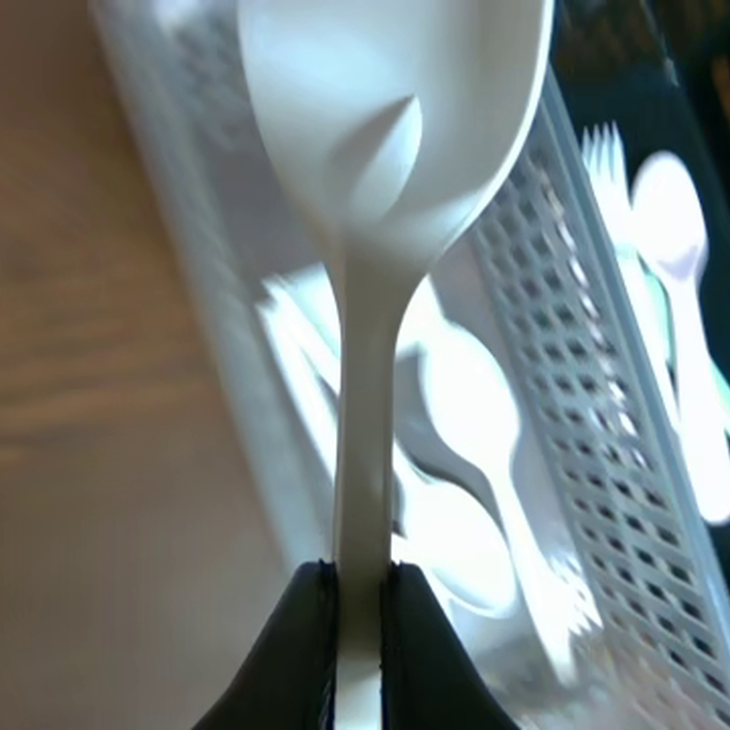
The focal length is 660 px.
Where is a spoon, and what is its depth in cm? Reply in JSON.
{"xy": [664, 195], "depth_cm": 28.8}
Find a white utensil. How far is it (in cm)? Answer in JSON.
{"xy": [461, 378], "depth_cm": 29.1}
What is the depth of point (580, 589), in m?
0.30
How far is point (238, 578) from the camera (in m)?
0.28
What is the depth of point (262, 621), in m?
0.28
